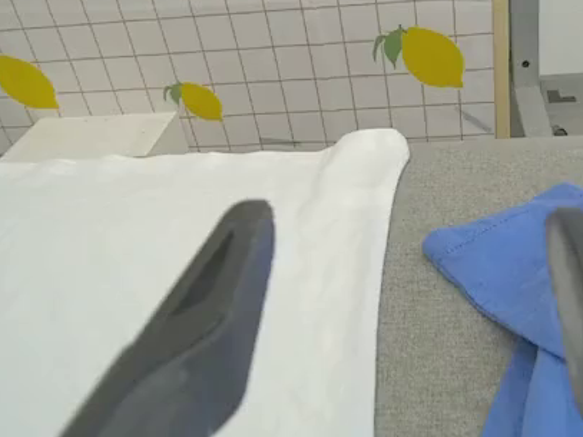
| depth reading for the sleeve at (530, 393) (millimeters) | 243 |
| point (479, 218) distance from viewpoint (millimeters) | 364 |
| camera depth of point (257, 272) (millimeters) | 99 |
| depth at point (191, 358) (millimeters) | 83 |
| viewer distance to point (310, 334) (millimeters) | 314 |
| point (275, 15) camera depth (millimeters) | 921 |
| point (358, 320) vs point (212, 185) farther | point (212, 185) |
